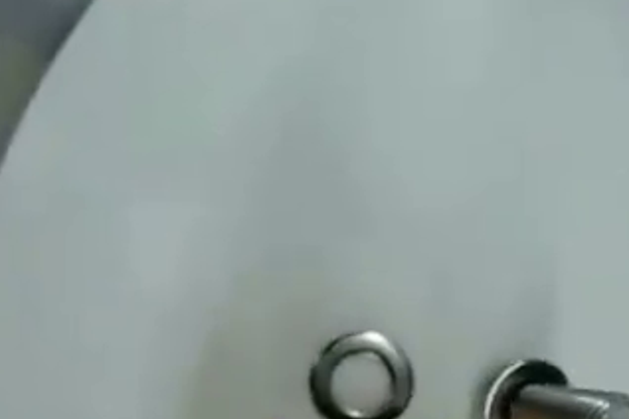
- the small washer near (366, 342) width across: 3.5 centimetres
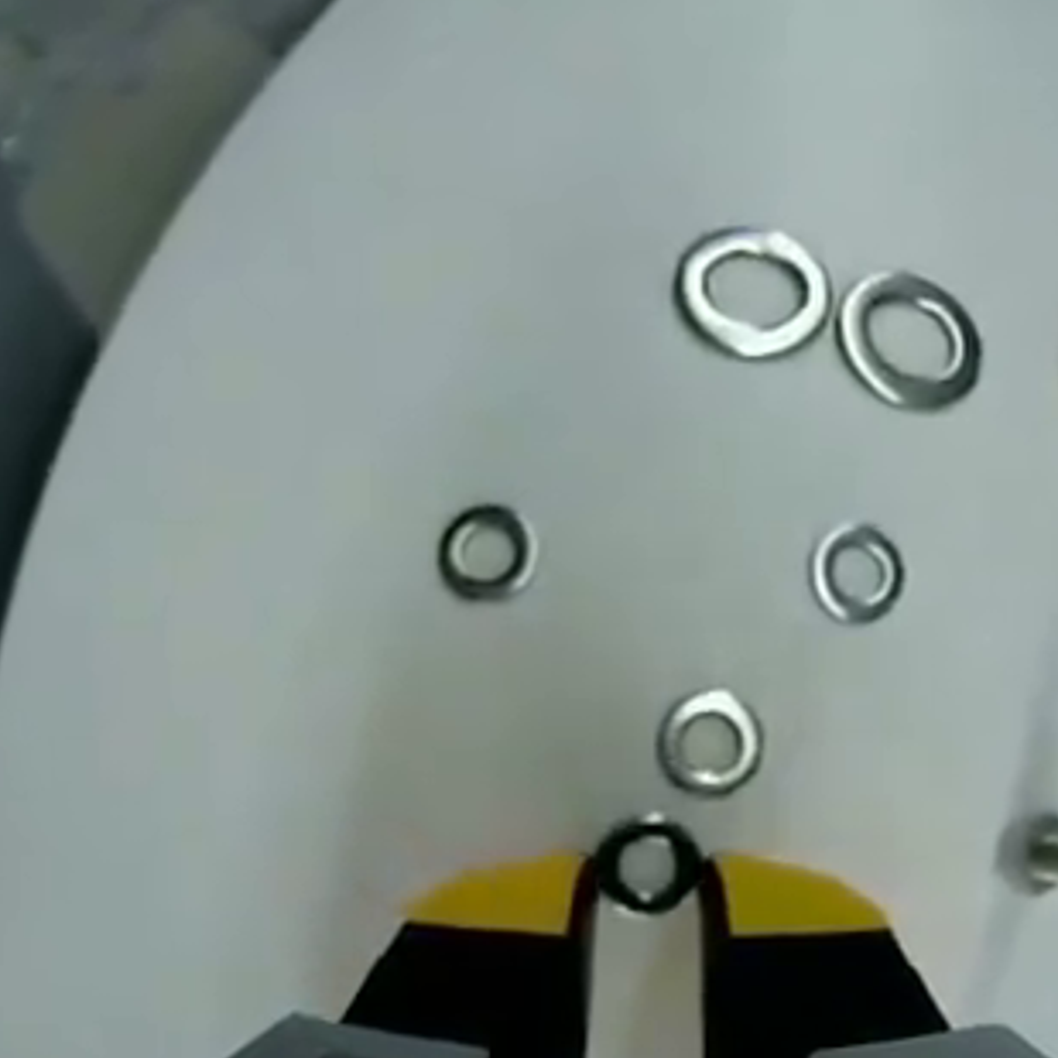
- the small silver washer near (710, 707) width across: 1.9 centimetres
